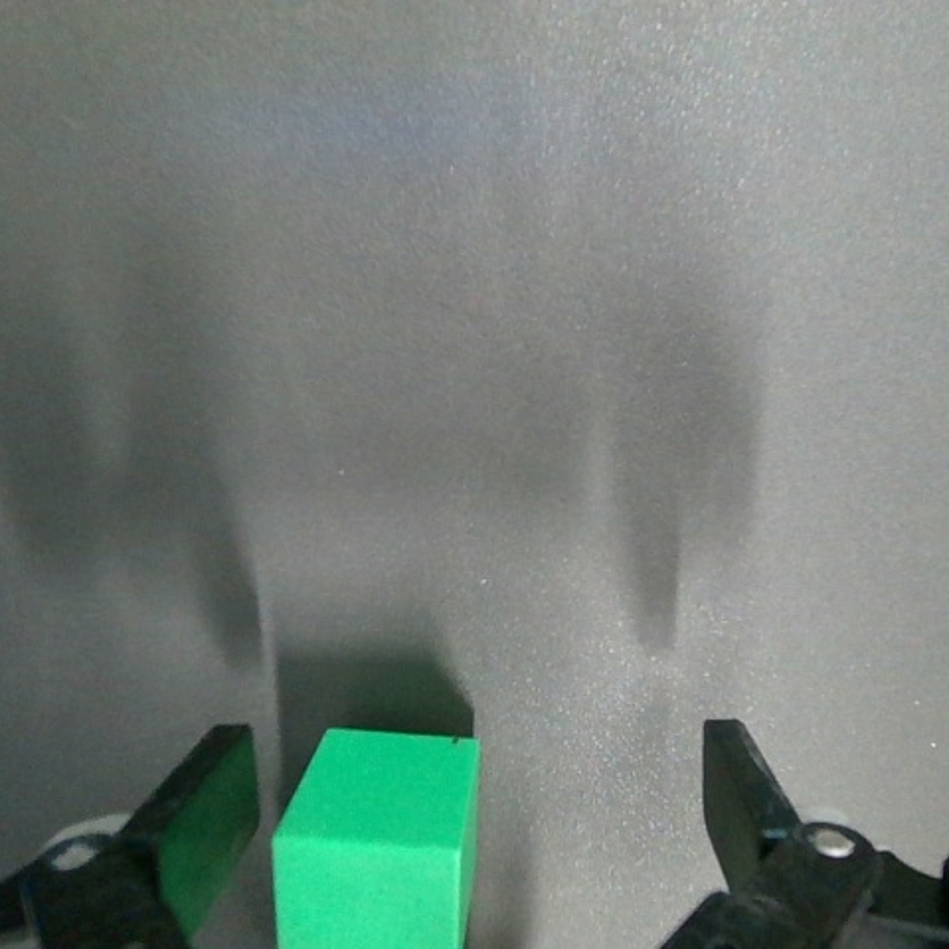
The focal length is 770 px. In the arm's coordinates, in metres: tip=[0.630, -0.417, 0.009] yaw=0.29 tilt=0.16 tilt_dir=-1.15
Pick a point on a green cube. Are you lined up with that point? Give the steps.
Green cube: at (376, 845)
Where the gripper would land: (482, 772)
Offset right in the picture ≈ -0.018 m
Offset up in the picture ≈ 0.002 m
Picture right, in the arm's axes = (cos(yaw), sin(yaw)) = (cos(0.29), sin(0.29)) = (0.958, 0.286)
Picture up, in the arm's axes = (-sin(yaw), cos(yaw)) = (-0.286, 0.958)
Move = offset right × picture right + offset up × picture up = -0.018 × (0.958, 0.286) + 0.002 × (-0.286, 0.958) = (-0.018, -0.003) m
Target = tip + move = (0.630, -0.417) + (-0.018, -0.003) = (0.612, -0.420) m
Distance to move = √((-0.018)² + (-0.003)²) = 0.018 m
Lined up (within 0.02 m)? 0.018 < 0.02, so yes
